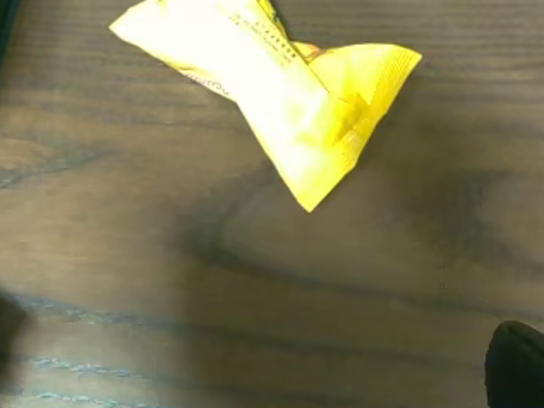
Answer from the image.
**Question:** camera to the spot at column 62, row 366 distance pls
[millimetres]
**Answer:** 189

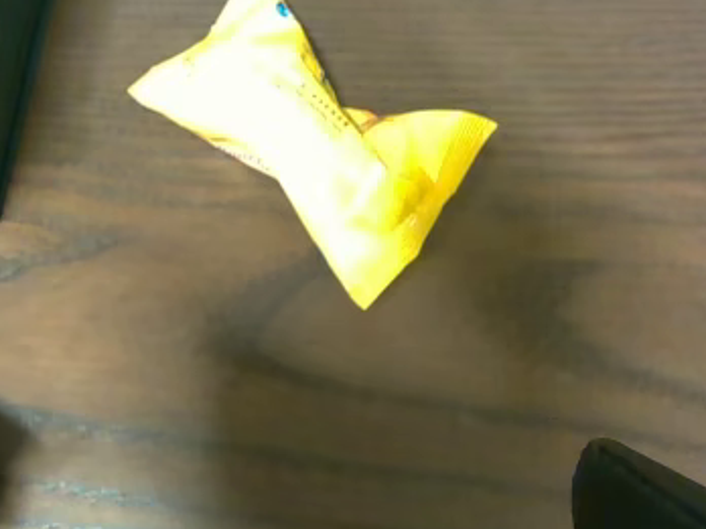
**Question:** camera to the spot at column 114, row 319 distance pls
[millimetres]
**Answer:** 202

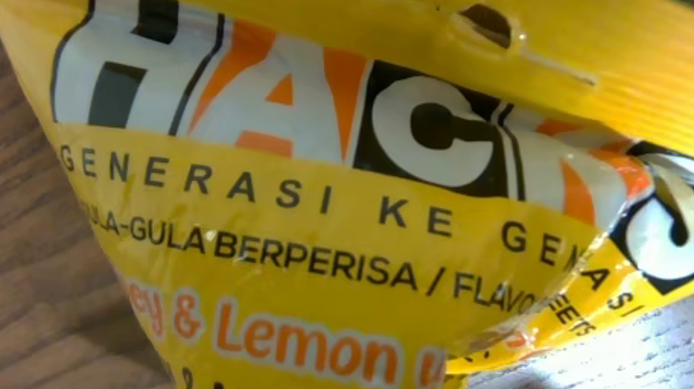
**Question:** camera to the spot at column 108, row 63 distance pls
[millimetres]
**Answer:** 63

